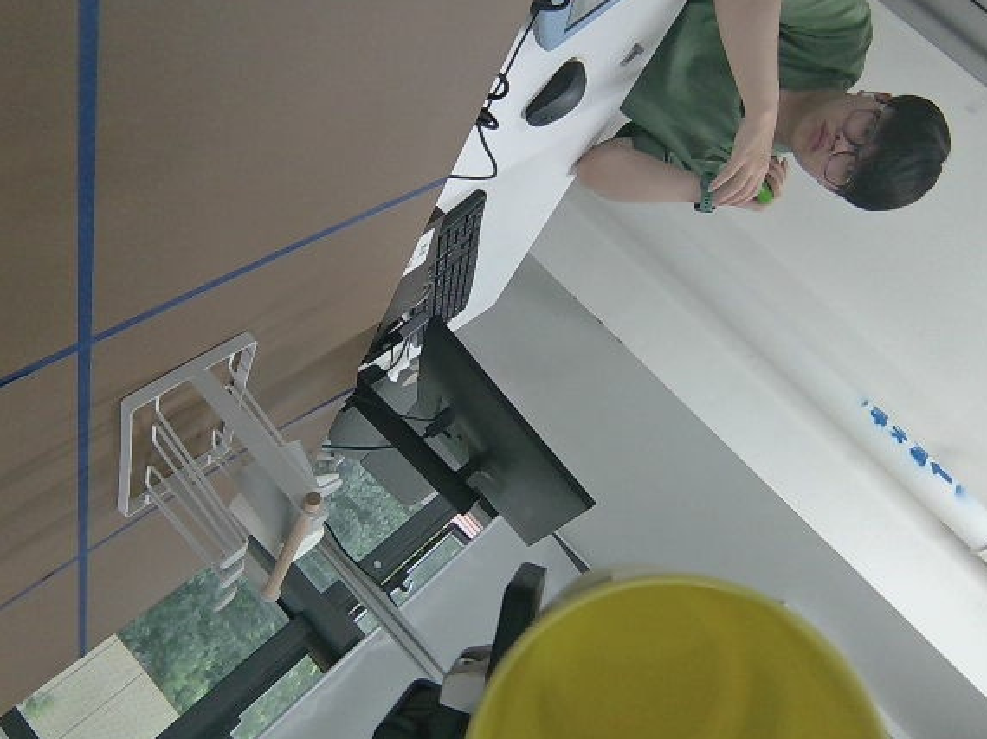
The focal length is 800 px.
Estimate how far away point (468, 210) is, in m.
1.216
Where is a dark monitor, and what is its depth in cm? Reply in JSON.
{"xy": [506, 469], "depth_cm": 116.3}
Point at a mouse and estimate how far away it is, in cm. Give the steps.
Location: (563, 90)
Endpoints: (533, 125), (584, 68)
Size in the image = √((584 − 533)² + (125 − 68)²) = 76 px
Actual size ≈ 10.2 cm
Depth = focal length × actual size / size in the image = 800 × 10.2 / 76 = 107.4 cm
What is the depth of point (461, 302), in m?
1.561
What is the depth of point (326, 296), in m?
0.823
